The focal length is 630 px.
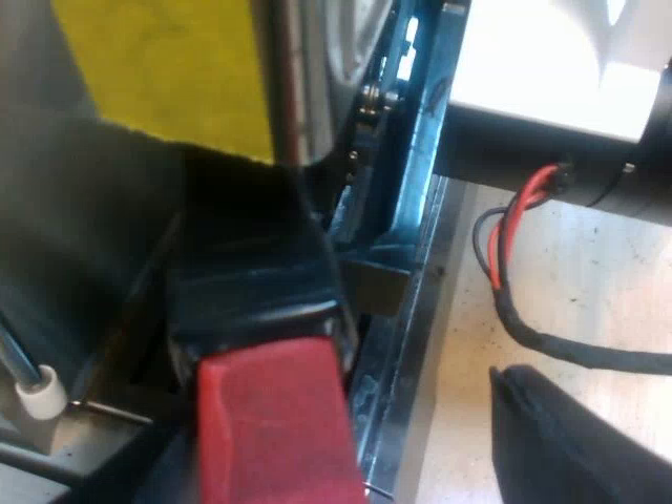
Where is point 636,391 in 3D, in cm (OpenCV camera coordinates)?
(13.8, 5.8, 30.2)

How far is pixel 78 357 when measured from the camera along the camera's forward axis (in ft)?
0.82

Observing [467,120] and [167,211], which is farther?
[167,211]

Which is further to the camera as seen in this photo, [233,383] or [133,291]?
[133,291]

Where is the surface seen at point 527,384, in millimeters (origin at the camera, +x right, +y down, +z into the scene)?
(30, 19, 104)

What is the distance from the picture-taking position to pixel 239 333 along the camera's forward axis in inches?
3.61

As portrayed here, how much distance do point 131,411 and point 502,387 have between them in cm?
17.9

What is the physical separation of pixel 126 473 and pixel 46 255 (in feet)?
0.52

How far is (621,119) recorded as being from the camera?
18.0 centimetres

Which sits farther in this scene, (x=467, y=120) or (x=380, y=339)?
(x=380, y=339)

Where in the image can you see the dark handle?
(252,294)

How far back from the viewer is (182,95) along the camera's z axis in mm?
72

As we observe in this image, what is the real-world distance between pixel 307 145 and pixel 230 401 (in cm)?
3.7

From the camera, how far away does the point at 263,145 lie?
0.250 ft

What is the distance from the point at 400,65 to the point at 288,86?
0.375 ft

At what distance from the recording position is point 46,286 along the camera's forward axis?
0.730 feet

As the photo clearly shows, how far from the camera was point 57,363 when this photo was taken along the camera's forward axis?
23.6 cm

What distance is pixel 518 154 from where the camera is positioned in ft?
0.64

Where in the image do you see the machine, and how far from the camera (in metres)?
[63, 243], 0.228 metres
